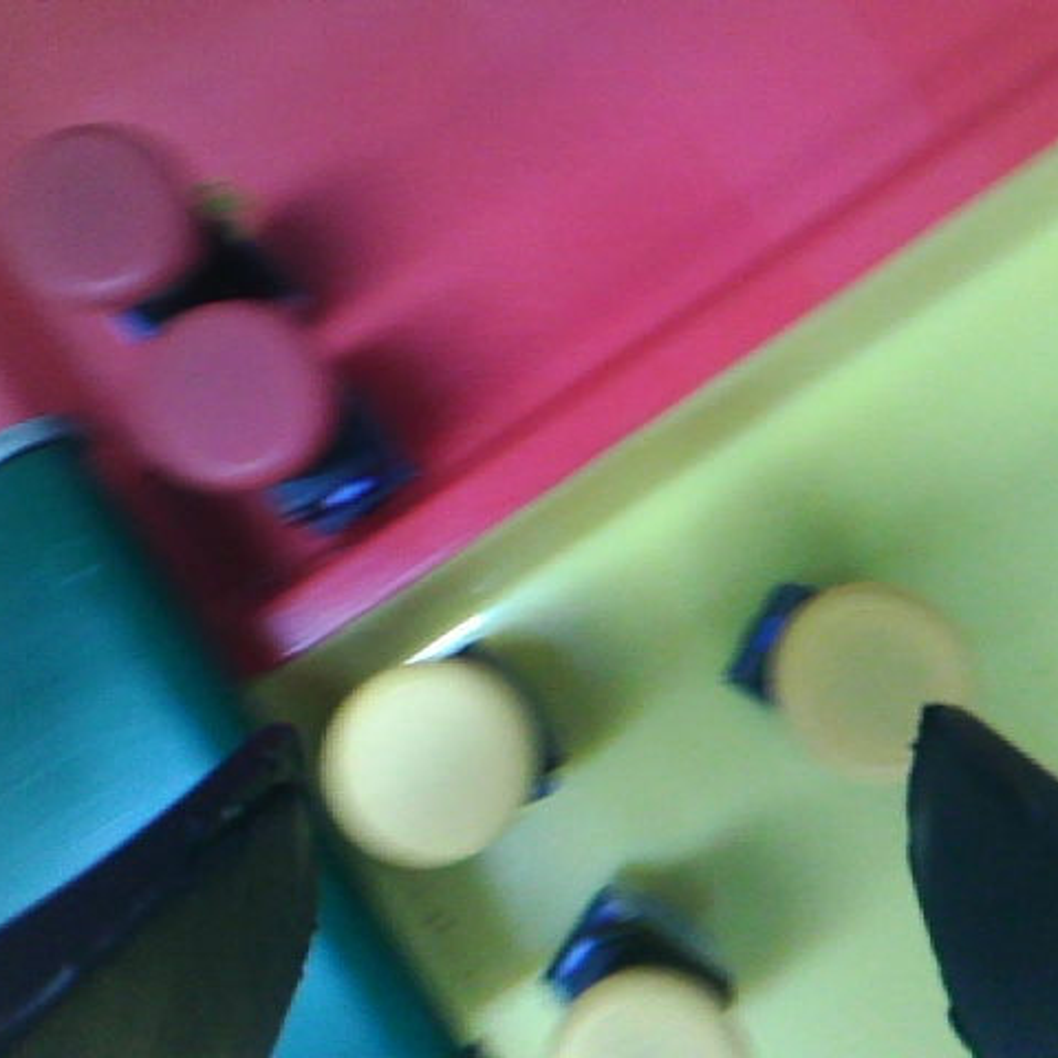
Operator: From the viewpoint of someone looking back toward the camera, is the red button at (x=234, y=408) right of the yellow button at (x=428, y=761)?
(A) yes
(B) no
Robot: (A) yes
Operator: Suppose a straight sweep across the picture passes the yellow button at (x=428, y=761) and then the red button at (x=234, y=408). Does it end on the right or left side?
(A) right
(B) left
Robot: (B) left
